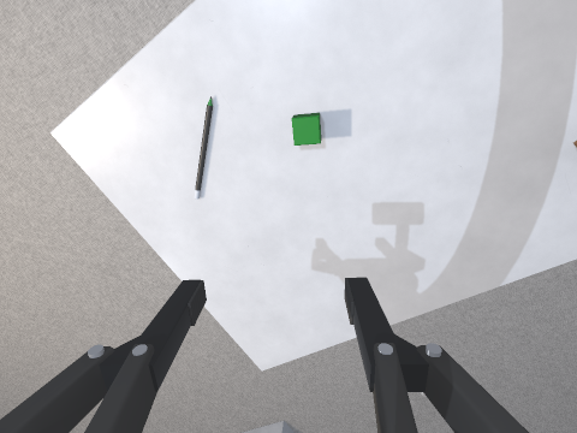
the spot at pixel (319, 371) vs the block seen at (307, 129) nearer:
block seen at (307, 129)
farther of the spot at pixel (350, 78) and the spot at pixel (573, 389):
spot at pixel (573, 389)
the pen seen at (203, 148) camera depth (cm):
42.1
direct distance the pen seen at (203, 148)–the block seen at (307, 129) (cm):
14.8
